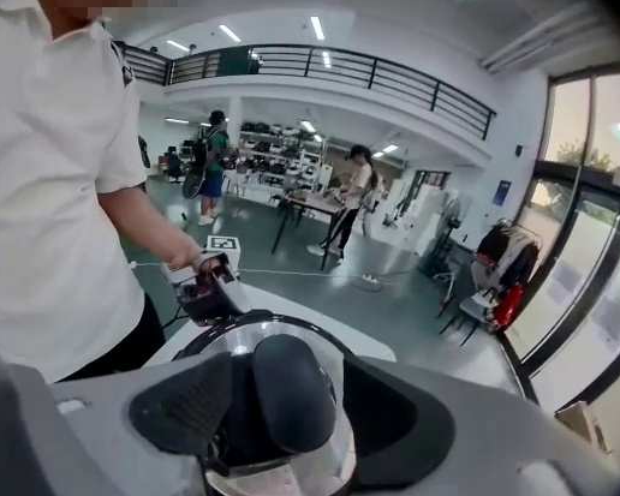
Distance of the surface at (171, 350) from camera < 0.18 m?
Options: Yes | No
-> No
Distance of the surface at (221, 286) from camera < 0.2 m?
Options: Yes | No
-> No
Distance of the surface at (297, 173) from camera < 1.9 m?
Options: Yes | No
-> No
